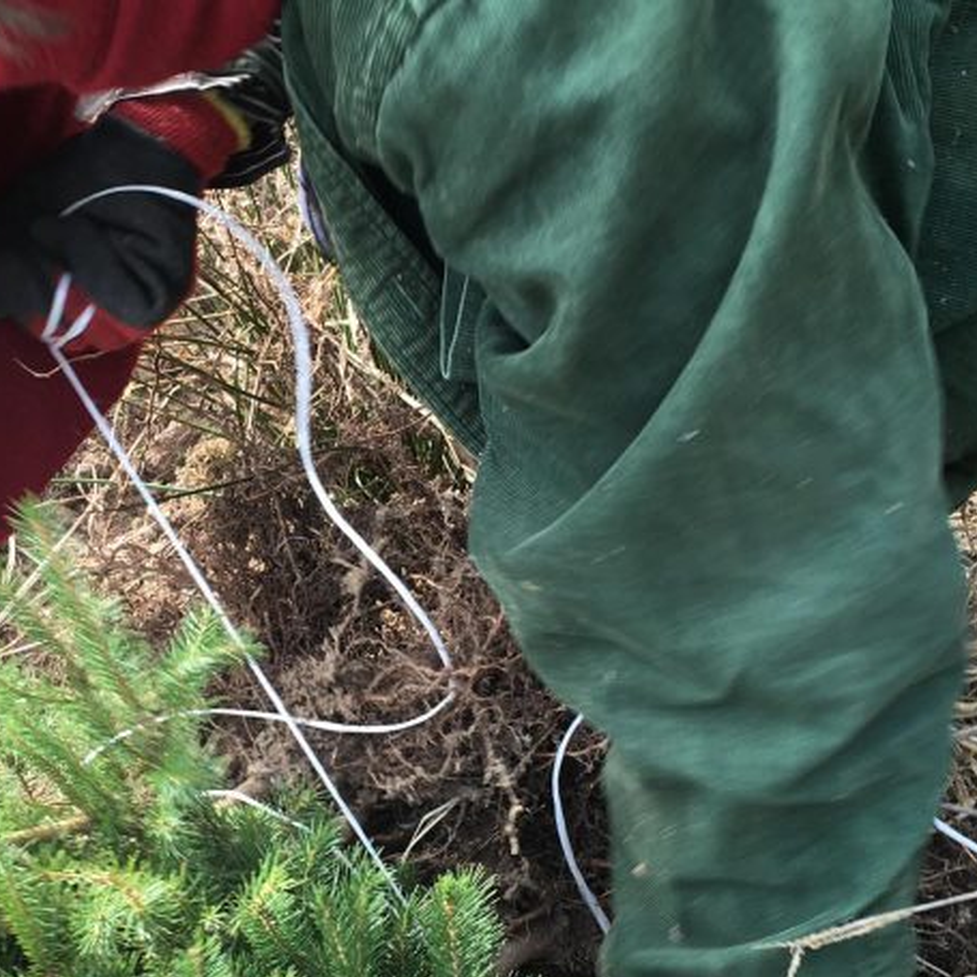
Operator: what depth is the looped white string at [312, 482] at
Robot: 38.3 inches
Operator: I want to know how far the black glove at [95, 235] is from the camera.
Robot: 37.4 inches
